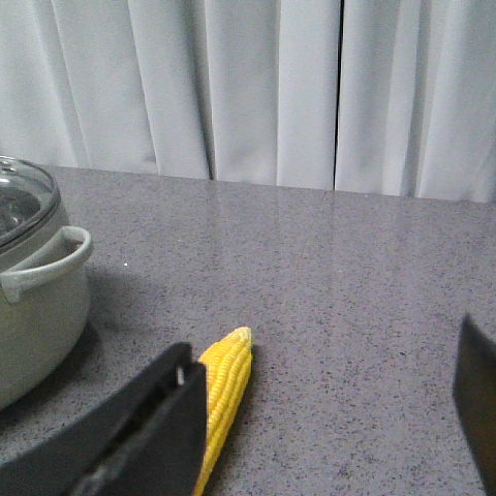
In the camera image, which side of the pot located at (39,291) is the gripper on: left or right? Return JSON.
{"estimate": "right"}
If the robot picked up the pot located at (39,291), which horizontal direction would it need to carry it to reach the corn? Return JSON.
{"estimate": "right"}
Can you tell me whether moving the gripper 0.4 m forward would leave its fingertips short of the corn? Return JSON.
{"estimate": false}
